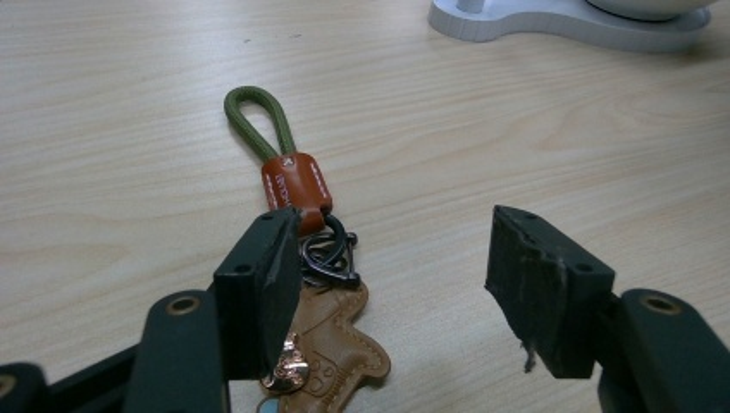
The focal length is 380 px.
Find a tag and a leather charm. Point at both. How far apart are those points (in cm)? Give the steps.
Tag: at (295, 186), depth ≈ 15.3 cm
Leather charm: at (345, 357), depth ≈ 11.7 cm
Offset in the image plane ≈ 5.9 cm
Depth offset = 15.3 - 11.7 = 3.6 cm
Distance = √(offset in the image plane² + depth offset²) = √(5.9² + 3.6²) = 6.9 cm
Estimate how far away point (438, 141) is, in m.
0.20
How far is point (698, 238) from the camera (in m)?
0.17
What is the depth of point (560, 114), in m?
0.22
